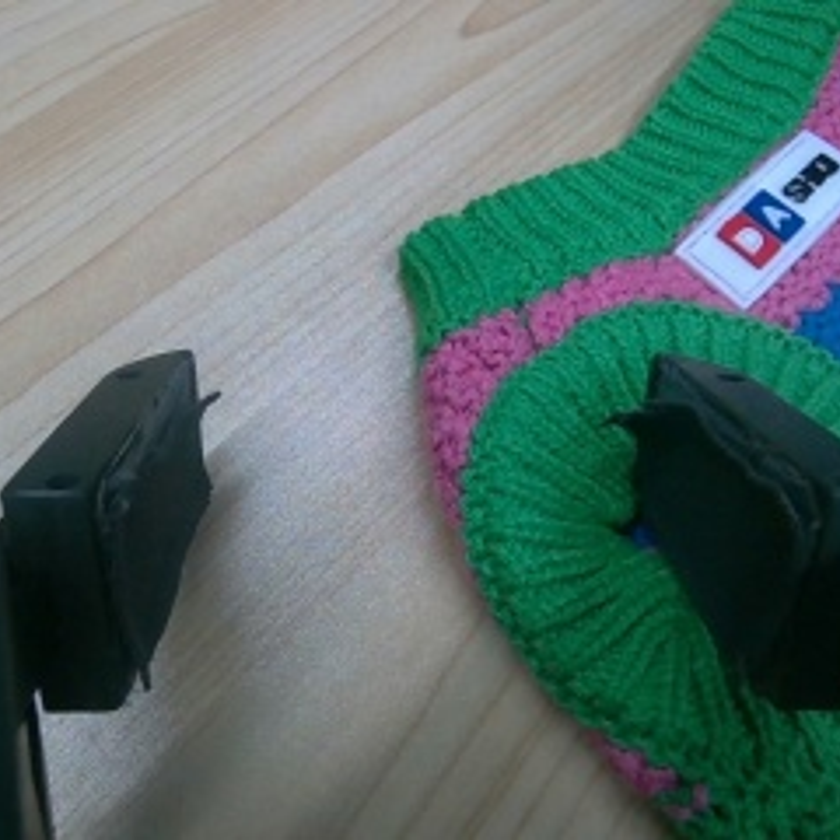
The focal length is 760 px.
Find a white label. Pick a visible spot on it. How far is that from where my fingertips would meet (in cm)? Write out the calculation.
Where the fingertips would meet: pixel (435, 434), depth ≈ 11.2 cm
White label: pixel (778, 215), depth ≈ 12.2 cm
Ahead = object depth − fingertip depth = 12.2 − 11.2 = 1.0 cm
Right of the fingertips ≈ 5.7 cm
Down from the fingertips ≈ -3.5 cm
Straight-line distance = √(ahead² + right² + down²) = √(1.0² + 5.7² + (-3.5)²) = 6.8 cm
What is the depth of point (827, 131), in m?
0.132
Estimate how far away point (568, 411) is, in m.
0.096
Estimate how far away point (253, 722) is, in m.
0.093
